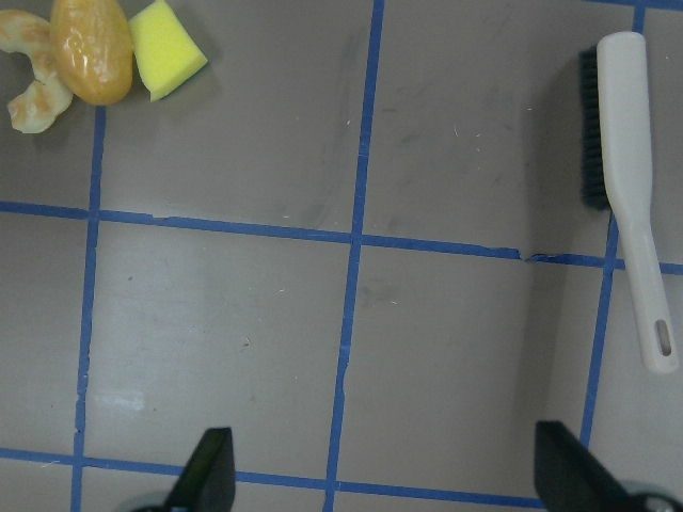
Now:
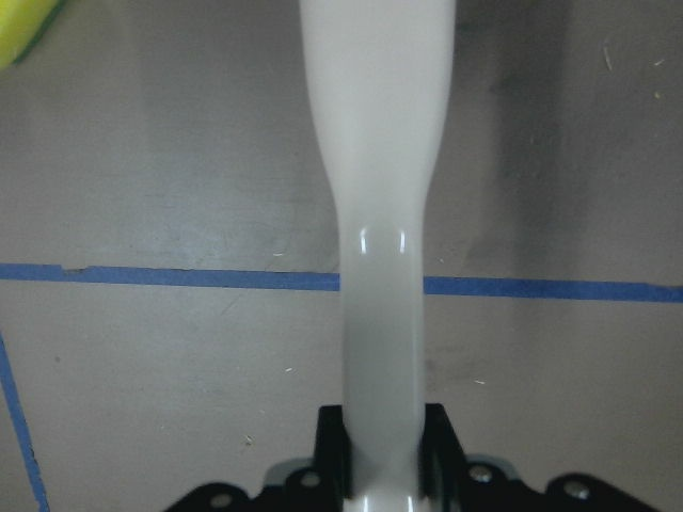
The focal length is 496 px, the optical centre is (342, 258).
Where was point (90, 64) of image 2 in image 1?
[201, 105]
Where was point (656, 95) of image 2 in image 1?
[478, 150]
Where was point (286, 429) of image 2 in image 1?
[273, 333]
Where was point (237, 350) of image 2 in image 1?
[251, 276]
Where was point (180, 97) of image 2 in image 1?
[247, 126]
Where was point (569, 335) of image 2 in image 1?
[442, 274]
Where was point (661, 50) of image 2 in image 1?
[478, 130]
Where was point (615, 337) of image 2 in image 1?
[466, 277]
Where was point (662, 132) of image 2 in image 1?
[482, 167]
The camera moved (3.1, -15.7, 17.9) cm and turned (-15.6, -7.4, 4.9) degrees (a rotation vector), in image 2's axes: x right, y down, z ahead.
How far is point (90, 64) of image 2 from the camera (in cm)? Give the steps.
Same point in image 1: (201, 105)
Lens distortion: small
Corrected for the turn = (201, 105) rotated by (15.6, 7.4, -4.9) degrees = (235, -41)
Parallax in x = 235 − 90 = 145 px
Pixels from centre = 235 − 342 = -107 px
Depth = (focal length × move right − pixels from centre × move ahead) ÷ parallax = (496 × 3.1 − (-107) × 17.9) ÷ 145 = (1537.6 − (-1915.3)) ÷ 145 = 3452.9 ÷ 145 = 23.8 cm
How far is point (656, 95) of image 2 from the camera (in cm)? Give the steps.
Same point in image 1: (478, 150)
Lens distortion: small
Corrected for the turn = (478, 150) rotated by (15.6, 7.4, -4.9) degrees = (552, -31)
Parallax in y = -31 − 95 = -126 px
Pixels from centre = -31 − 258 = -289 px
Depth = (focal length × move down − pixels from centre × move ahead) ÷ parallax = (496 × (-15.7) − (-289) × 17.9) ÷ (-126) = (-7787.2 − (-5173.1)) ÷ (-126) = -2614.1 ÷ (-126) = 20.7 cm
